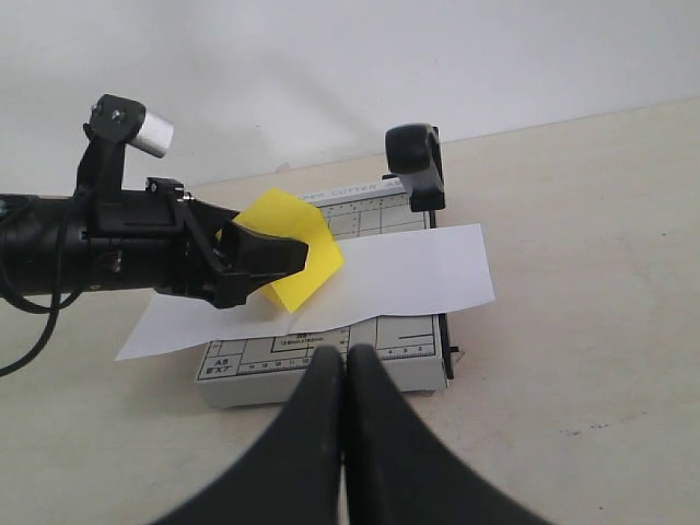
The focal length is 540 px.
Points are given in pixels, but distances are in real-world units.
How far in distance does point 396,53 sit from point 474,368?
0.360 m

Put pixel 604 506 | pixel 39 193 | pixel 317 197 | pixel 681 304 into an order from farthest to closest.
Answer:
pixel 39 193 → pixel 317 197 → pixel 681 304 → pixel 604 506

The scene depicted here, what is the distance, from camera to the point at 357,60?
60.2cm

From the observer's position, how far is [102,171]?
1.010ft

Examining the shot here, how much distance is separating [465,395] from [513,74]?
0.377 m

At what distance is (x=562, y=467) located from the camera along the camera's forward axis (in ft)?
1.038

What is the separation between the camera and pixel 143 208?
327mm

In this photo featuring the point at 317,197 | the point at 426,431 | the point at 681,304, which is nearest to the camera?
the point at 426,431

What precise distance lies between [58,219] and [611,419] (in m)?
0.343

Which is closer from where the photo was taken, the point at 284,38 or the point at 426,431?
the point at 426,431

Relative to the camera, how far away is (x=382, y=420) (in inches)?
3.36

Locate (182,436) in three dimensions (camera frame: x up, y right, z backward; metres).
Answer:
(-0.150, -0.119, -0.400)

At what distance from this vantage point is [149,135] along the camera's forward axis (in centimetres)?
31.4

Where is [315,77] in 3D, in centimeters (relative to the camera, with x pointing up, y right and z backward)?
(17.8, -3.3, -62.0)

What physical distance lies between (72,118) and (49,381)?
0.352 m

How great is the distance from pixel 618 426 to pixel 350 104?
1.438ft

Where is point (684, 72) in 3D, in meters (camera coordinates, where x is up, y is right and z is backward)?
(0.168, 0.358, -0.575)

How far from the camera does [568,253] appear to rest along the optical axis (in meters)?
0.453

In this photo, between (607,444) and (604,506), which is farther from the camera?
(607,444)

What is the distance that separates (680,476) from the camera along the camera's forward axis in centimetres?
29.6

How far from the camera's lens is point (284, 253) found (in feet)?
1.213

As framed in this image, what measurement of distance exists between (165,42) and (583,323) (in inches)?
20.27

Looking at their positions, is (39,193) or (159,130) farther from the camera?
(39,193)
